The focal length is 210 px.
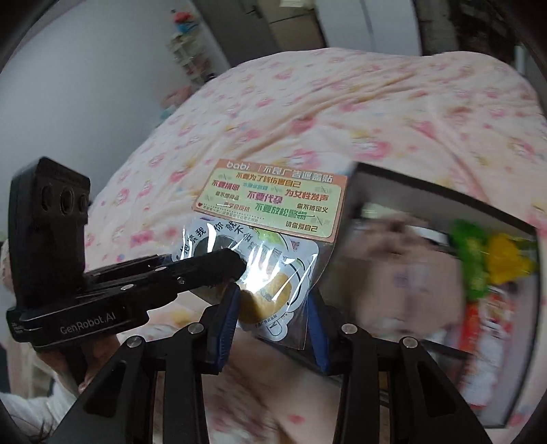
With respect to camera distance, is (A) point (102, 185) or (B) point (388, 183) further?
(A) point (102, 185)

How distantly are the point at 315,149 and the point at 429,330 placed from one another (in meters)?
0.386

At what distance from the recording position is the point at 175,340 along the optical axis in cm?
6.6

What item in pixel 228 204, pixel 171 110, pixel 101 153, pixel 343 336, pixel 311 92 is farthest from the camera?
pixel 171 110

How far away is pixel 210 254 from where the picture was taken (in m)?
0.120

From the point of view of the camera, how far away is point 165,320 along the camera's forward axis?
310 mm

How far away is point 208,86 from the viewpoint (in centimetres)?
96.0

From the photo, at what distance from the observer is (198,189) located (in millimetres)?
478

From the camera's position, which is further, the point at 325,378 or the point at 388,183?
the point at 388,183

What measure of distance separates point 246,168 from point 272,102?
573mm

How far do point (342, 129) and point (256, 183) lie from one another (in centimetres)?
36.6

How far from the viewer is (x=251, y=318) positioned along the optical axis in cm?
12.4

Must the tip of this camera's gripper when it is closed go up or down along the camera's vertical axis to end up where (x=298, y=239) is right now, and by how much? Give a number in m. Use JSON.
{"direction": "up", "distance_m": 0.032}

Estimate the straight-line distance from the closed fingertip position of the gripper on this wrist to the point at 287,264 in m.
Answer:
0.020

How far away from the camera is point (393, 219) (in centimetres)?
22.3

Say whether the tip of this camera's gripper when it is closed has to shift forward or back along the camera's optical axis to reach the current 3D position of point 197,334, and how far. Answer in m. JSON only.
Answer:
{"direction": "back", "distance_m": 0.058}

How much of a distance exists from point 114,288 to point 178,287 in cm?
3.4

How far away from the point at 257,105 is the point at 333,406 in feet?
2.633

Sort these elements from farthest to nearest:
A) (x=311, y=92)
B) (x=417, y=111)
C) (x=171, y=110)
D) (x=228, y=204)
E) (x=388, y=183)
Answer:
1. (x=171, y=110)
2. (x=311, y=92)
3. (x=417, y=111)
4. (x=388, y=183)
5. (x=228, y=204)

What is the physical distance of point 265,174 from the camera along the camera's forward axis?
0.167 metres

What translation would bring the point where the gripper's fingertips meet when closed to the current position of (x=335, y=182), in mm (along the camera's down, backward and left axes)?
(-75, -20, -47)

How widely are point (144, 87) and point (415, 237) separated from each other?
8.199 feet

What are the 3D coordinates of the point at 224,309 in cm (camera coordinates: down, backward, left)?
(3.5, -9.0, 2.1)

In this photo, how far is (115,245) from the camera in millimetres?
486

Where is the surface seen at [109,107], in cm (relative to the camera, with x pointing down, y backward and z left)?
(-122.4, -131.7, 156.9)

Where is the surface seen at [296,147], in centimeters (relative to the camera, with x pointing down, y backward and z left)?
(-19.1, -43.9, -5.6)

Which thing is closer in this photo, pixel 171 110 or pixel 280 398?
pixel 280 398
